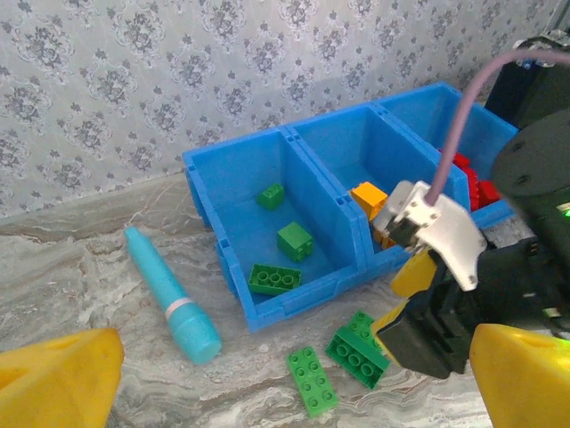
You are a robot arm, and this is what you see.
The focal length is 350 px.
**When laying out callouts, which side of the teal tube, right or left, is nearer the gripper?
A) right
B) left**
A)

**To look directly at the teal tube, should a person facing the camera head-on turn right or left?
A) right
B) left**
A)

